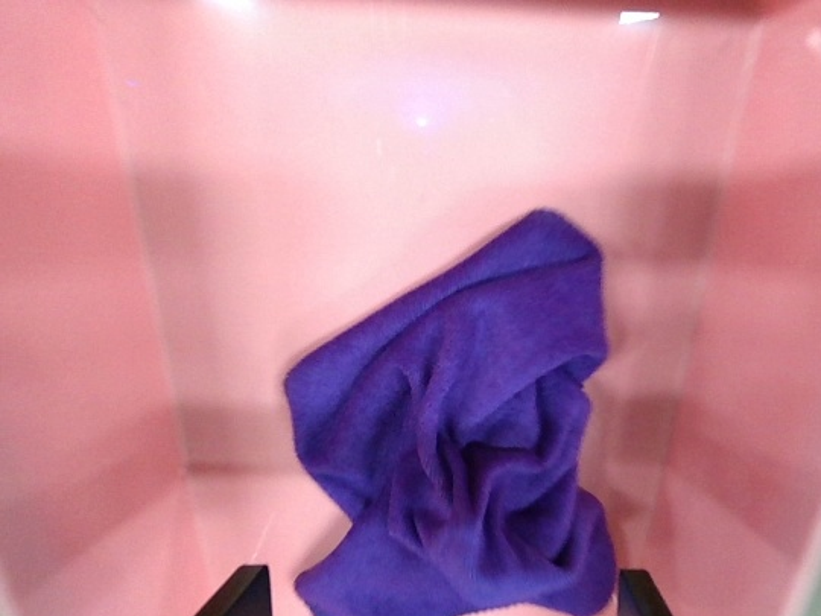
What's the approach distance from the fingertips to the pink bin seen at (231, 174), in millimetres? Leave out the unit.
58
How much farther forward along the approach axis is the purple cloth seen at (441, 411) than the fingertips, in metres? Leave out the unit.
0.064
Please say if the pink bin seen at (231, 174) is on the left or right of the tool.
left
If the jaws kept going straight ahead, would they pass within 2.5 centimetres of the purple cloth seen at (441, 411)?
Nope.
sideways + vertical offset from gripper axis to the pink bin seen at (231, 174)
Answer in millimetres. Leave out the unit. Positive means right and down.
-80, -122
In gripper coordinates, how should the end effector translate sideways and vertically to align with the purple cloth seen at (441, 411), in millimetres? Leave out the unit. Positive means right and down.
-7, -36
